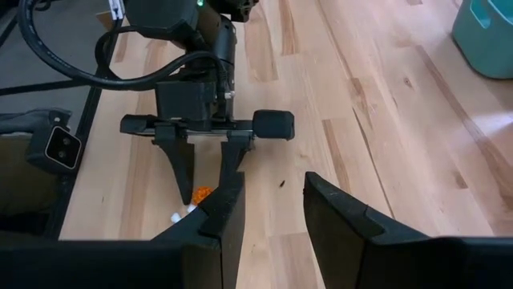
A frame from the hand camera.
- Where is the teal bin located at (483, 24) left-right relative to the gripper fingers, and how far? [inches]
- That's 10.8 inches to the right.
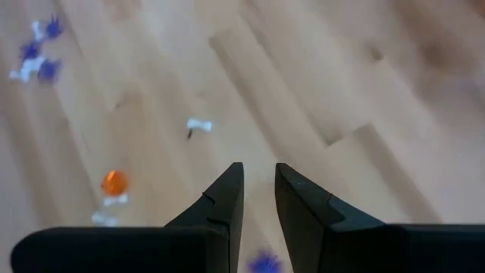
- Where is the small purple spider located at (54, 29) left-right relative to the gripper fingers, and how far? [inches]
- That's 9.2 inches to the left.
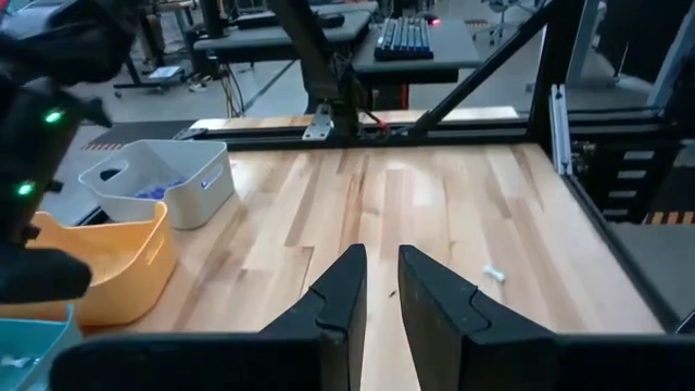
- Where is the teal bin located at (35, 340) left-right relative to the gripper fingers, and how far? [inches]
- That's 12.9 inches to the left.
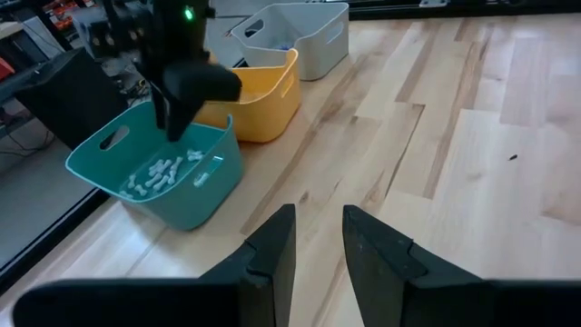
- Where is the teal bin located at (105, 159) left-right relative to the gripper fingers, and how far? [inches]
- That's 10.7 inches to the left.
